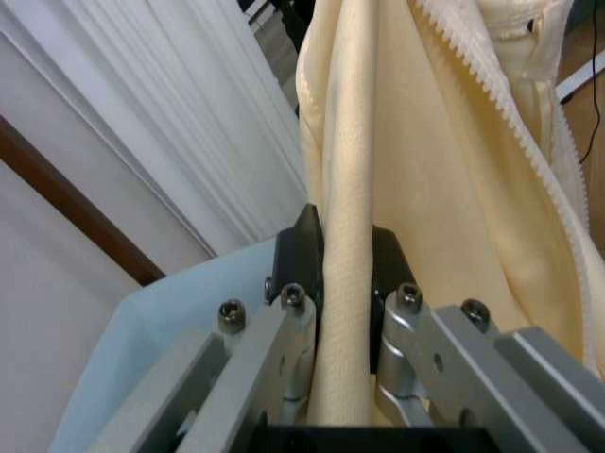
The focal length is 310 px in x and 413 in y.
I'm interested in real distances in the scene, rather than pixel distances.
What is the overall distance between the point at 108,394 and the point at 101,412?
0.93 inches

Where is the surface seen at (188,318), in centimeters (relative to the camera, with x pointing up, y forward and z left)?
(-14.0, 63.5, 23.1)

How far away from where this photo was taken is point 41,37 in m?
0.84

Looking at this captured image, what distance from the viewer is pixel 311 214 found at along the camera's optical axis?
5.09 inches

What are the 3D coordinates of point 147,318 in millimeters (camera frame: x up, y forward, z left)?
(-140, 637, 317)

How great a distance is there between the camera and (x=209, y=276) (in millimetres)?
644

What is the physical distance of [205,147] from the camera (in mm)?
1048

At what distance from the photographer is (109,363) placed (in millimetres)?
567

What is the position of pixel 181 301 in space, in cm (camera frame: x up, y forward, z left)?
(-11.4, 63.9, 24.8)

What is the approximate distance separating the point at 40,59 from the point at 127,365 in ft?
2.45

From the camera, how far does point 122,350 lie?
58.9 cm

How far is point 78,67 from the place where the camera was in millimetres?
880

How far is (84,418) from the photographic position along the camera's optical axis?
49.9 centimetres

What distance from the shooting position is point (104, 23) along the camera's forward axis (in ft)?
2.82
